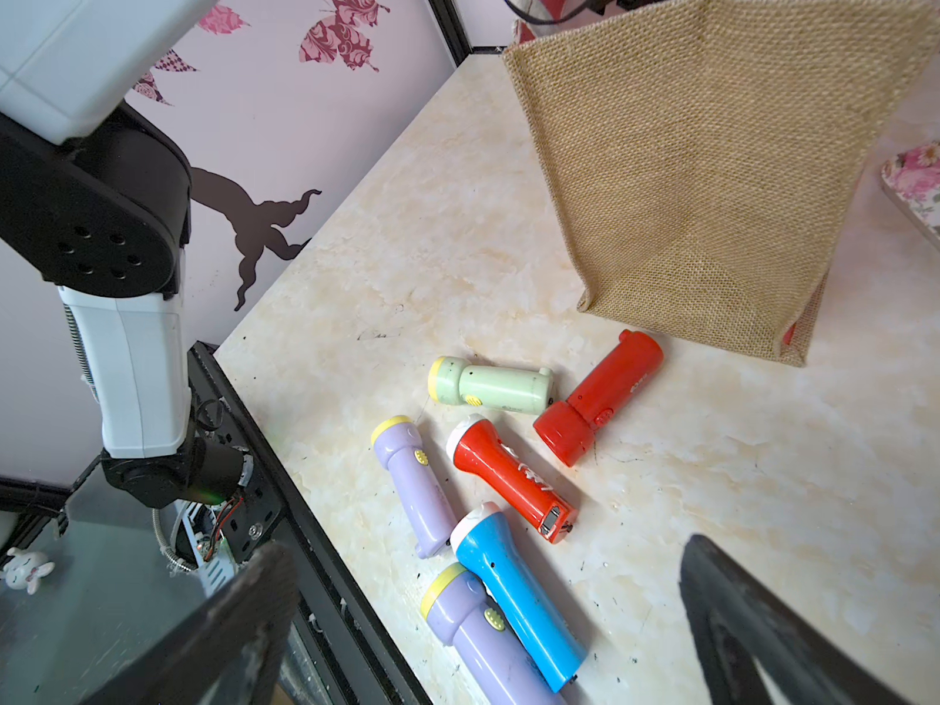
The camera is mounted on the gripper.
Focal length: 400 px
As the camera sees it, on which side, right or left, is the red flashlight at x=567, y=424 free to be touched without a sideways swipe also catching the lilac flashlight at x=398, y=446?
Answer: Right.
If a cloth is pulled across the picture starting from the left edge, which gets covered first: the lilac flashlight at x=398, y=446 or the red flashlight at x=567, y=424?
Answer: The lilac flashlight.
